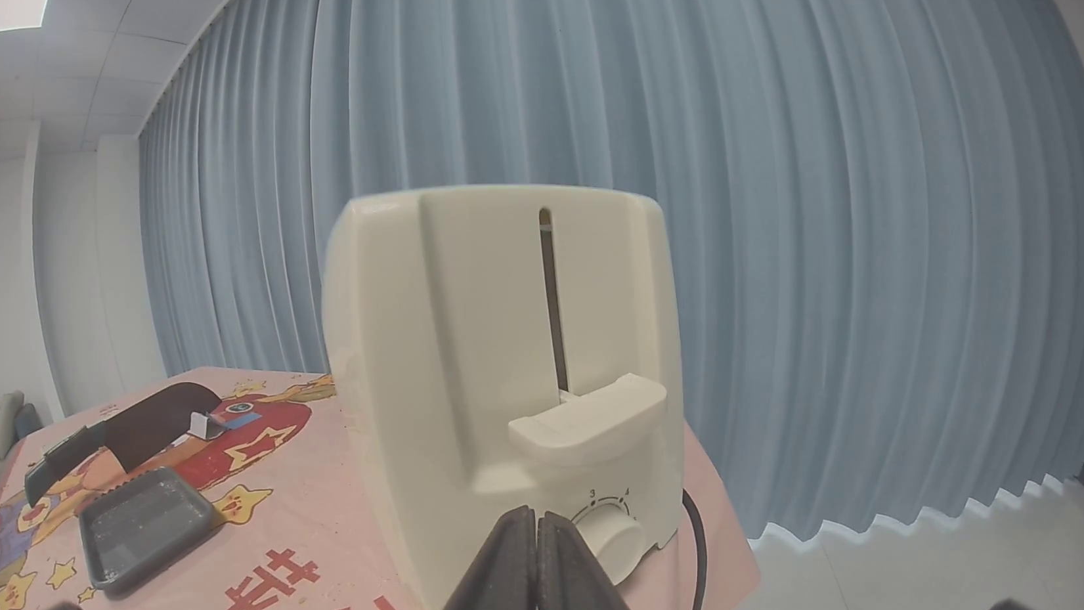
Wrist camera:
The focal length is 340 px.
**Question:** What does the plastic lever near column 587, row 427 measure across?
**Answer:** About 2.1 cm

